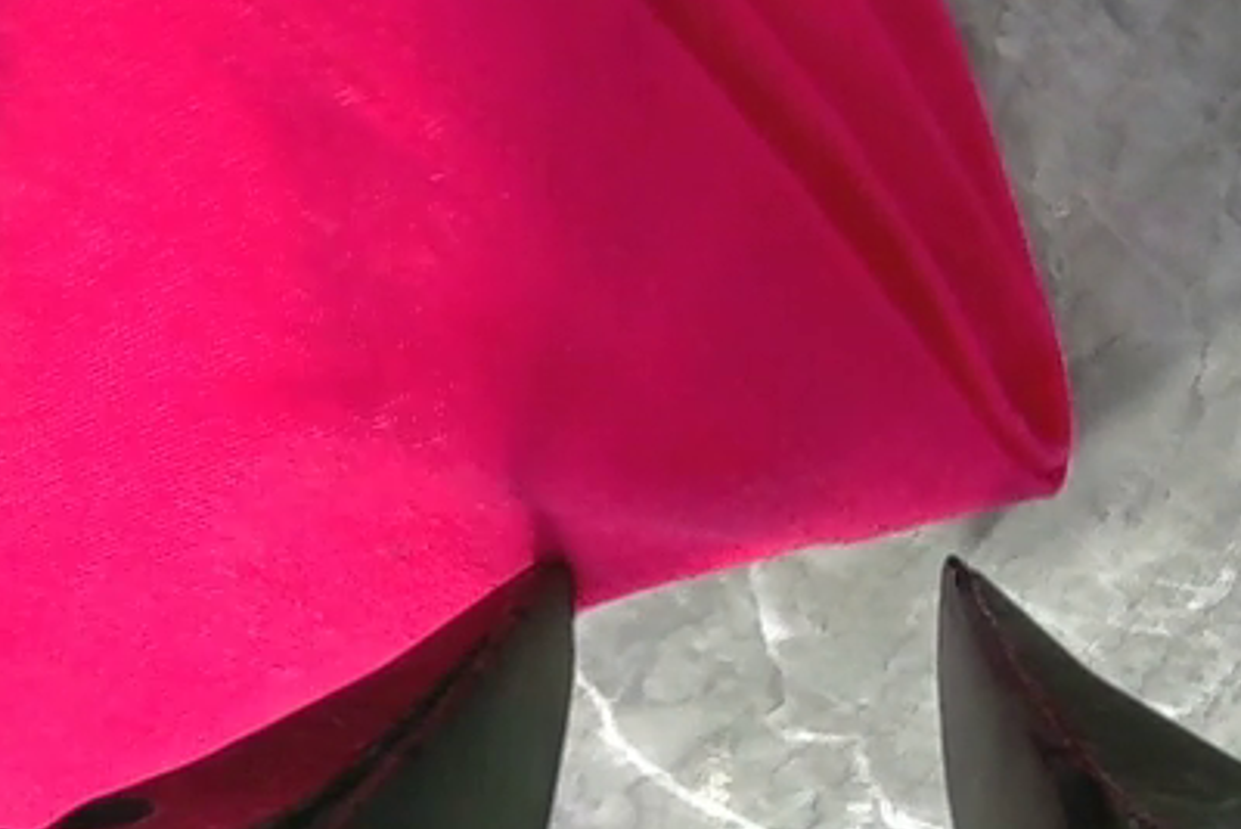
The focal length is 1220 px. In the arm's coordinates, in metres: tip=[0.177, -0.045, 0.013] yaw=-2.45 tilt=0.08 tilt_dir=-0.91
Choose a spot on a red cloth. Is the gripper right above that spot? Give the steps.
Red cloth: at (380, 156)
Spot straight below the gripper: (752, 556)
Error right in the picture ≈ -0.030 m
Error up in the picture ≈ 0.063 m
Picture right, in the arm's axes = (cos(yaw), sin(yaw)) = (cos(-2.45), sin(-2.45)) = (-0.770, -0.638)
Picture up, in the arm's axes = (-sin(yaw), cos(yaw)) = (0.638, -0.770)
Move = error right * picture right + error up * picture up = -0.030 * (-0.770, -0.638) + 0.063 * (0.638, -0.770) = (0.063, -0.029) m
Target = tip + move = (0.177, -0.045) + (0.063, -0.029) = (0.240, -0.074) m
Distance to move = sqrt(0.063^2 + (-0.029)^2) = 0.069 m
Lined up (within 0.02 m)? 0.069 >= 0.02, so no
